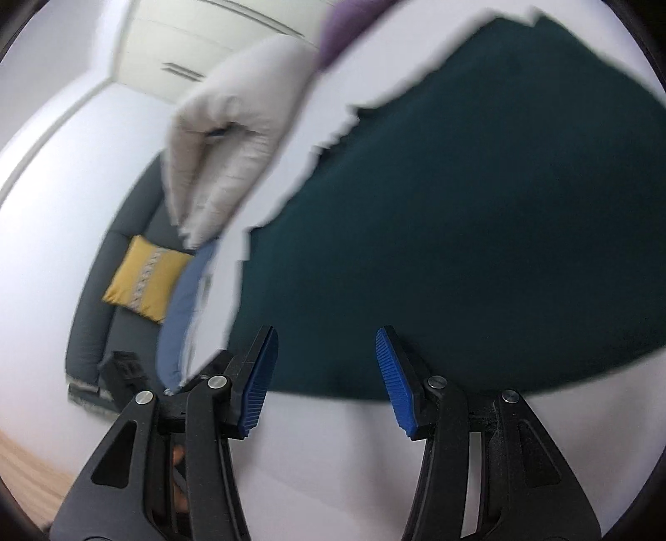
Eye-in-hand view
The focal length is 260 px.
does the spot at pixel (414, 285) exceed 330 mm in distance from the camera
Nope.

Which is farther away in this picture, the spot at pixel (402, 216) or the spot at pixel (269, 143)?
spot at pixel (269, 143)

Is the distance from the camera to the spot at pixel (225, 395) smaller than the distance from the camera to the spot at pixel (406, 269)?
Yep.

